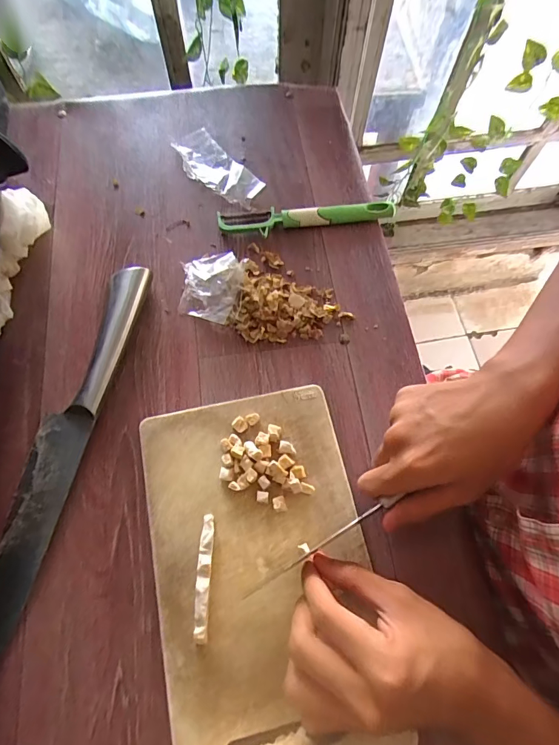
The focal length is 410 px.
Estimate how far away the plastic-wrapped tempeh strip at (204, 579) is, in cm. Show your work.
Endpoints: (208, 514), (199, 645)
True size ≈ 9.0 cm
Apparent size = √((208 − 199)² + (645 − 514)²) = 131 px
Depth = focal length × true size ÷ apparent size = 410 × 9.0 ÷ 131 = 28.2 cm
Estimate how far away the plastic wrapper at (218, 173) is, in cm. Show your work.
Endpoints: (174, 142), (248, 208)
True size ≈ 10.2 cm
Apparent size = √((248 − 174)² + (208 − 142)²) = 99 px
Depth = focal length × true size ÷ apparent size = 410 × 10.2 ÷ 99 = 42.2 cm
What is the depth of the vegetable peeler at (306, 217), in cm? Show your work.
Endpoints: (218, 227), (396, 208)
True size ≈ 17.6 cm
Apparent size = √((396 − 218)² + (227 − 208)²) = 179 px
Depth = focal length × true size ÷ apparent size = 410 × 17.6 ÷ 179 = 40.3 cm
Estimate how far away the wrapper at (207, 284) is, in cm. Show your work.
Endpoints: (223, 253), (223, 325)
True size ≈ 6.6 cm
Apparent size = 325 − 253 = 72 px
Depth = focal length × true size ÷ apparent size = 410 × 6.6 ÷ 72 = 37.6 cm
